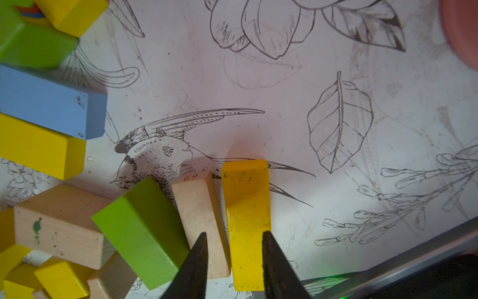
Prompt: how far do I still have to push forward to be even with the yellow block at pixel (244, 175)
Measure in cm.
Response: about 2.3 centimeters

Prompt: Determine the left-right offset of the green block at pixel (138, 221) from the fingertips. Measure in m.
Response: left: 0.059 meters

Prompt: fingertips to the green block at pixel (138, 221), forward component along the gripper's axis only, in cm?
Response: about 0.9 centimeters

